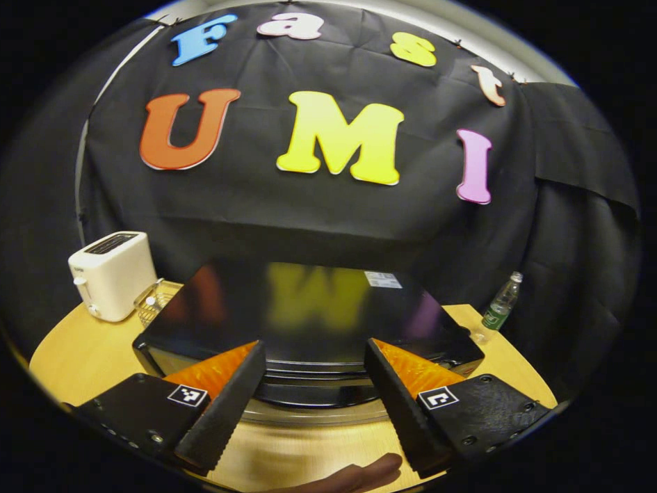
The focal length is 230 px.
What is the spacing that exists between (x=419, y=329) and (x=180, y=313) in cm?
23.1

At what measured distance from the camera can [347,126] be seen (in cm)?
50.7

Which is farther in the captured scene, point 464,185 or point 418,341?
point 464,185

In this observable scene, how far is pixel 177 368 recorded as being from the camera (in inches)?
4.78

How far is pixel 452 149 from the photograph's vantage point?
0.563 metres

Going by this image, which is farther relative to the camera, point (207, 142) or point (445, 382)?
point (207, 142)

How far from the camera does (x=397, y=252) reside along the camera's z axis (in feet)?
2.044

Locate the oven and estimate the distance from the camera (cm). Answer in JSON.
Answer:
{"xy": [309, 322], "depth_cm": 19.1}

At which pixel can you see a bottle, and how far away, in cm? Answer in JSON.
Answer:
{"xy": [502, 309], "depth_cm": 36.1}

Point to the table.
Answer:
(80, 350)

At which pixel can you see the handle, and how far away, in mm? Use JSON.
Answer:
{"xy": [316, 395], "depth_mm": 135}

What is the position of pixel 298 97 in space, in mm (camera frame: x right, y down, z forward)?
(-74, -451, 463)

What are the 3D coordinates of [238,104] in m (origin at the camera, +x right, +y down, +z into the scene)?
(-0.235, -0.433, 0.441)

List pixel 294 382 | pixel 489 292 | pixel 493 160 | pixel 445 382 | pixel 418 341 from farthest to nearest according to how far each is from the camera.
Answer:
pixel 489 292
pixel 493 160
pixel 418 341
pixel 294 382
pixel 445 382

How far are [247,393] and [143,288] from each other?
0.470 m

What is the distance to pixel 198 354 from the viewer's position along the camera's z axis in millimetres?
123

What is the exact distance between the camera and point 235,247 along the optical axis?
555 millimetres

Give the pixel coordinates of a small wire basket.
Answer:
(151, 308)

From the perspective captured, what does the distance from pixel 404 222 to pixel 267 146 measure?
0.436 meters

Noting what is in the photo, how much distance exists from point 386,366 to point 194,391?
0.324 ft

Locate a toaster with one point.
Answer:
(111,273)

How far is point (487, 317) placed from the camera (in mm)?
391

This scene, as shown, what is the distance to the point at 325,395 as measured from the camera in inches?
5.36
